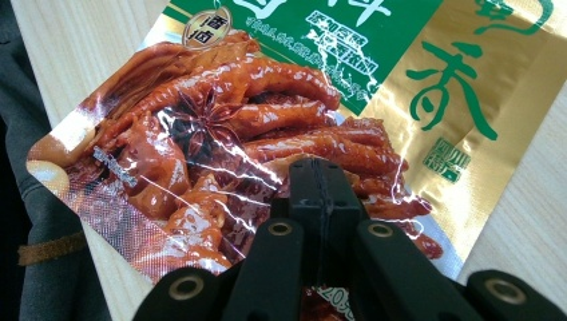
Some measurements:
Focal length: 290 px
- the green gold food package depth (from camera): 11.3 cm
